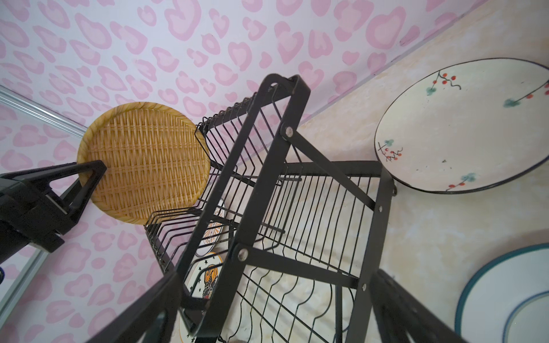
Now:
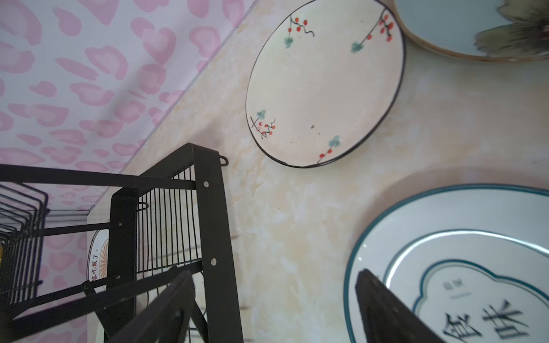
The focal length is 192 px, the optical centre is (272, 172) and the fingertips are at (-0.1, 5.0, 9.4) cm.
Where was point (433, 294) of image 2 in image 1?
out of view
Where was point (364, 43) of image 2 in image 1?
[521, 100]
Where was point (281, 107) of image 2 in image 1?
[411, 140]
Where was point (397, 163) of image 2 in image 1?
[544, 212]
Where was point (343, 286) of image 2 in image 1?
[456, 311]
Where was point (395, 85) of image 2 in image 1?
out of view
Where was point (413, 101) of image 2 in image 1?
out of view
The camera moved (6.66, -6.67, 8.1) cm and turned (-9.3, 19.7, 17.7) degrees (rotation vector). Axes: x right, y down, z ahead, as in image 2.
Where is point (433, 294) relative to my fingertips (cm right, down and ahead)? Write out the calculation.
In image 1: out of view, so can't triangulate
Depth by eye ≈ 16.7 cm
Right of the camera ≈ 14.0 cm
Down from the camera ≈ 10.0 cm
From the fingertips = (right, down, depth) - fingertips = (14.0, 10.0, 16.7) - (-0.1, 5.0, 9.4) = (14.1, 5.0, 7.3) cm
Between the fingers? no
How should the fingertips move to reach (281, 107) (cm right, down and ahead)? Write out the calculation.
In image 1: (411, 140)
Lens distortion: small
With the camera's turn undone = (411, 140) rotated by (9.3, -19.7, -17.7) degrees = (315, 87)
Disparity in x = 315 - 281 = 34 px
Pixels from centre = 315 - 272 = 43 px
Depth = (focal length · move right - pixels from centre · move ahead) / disparity = (192 · 6.66 - 43 · 8.1) / 34 = (1278.72 - 348.3) / 34 = 930.42 / 34 = 27.4 cm
Right of the camera ≈ 1.2 cm
Down from the camera ≈ -8.7 cm
From the fingertips = (right, down, depth) - fingertips = (1.2, -8.7, 27.4) - (-0.1, 5.0, 9.4) = (1.3, -13.7, 18.0) cm
Between the fingers? no
